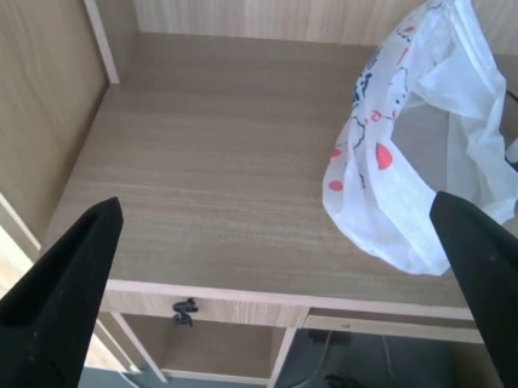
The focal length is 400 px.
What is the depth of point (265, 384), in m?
1.03
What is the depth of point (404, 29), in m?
0.49
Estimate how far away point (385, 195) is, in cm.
40.9
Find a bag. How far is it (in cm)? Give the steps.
Location: (420, 146)
Edges: (352, 107), (504, 158)
Size in the image = √((504 − 352)² + (158 − 107)²) = 160 px
Real size ≈ 19.6 cm
Distance = focal length × real size / size in the image = 400 × 19.6 / 160 = 49.0 cm
